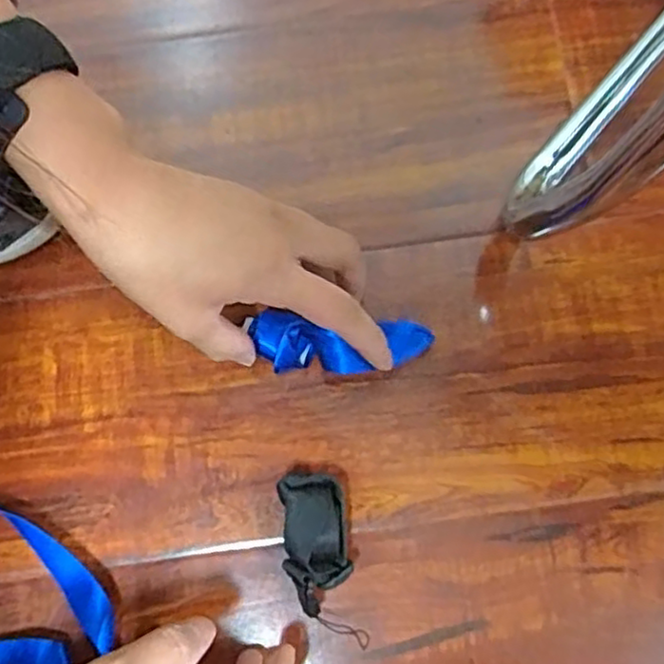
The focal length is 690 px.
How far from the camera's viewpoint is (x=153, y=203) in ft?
0.906

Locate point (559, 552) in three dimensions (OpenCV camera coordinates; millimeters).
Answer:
(114, 110, 343)

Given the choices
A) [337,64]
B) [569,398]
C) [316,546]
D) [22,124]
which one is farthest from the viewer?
[337,64]

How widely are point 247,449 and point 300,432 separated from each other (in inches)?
1.14

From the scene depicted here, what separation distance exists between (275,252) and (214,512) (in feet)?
0.467

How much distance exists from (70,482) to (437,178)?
0.256 meters

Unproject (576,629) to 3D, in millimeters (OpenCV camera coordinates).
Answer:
(119, 145, 333)

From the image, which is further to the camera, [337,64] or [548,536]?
[337,64]

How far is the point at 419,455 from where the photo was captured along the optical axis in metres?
0.354

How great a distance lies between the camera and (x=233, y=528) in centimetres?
35.1

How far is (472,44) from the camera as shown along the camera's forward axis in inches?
16.05

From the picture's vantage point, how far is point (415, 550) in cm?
34.5

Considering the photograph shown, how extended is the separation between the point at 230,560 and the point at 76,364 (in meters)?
0.132

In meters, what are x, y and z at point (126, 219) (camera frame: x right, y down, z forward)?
(-0.080, -0.044, 0.272)

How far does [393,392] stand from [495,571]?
0.102 meters

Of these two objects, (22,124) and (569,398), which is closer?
(22,124)

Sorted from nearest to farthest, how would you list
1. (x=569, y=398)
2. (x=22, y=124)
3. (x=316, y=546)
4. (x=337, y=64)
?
(x=22, y=124) → (x=316, y=546) → (x=569, y=398) → (x=337, y=64)

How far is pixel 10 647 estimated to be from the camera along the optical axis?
0.328 metres

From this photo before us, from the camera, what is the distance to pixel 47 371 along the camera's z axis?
0.370m

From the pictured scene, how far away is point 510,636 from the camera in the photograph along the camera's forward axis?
333 millimetres

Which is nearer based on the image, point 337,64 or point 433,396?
point 433,396

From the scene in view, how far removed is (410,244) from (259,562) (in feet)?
0.610

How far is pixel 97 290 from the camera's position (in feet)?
1.246
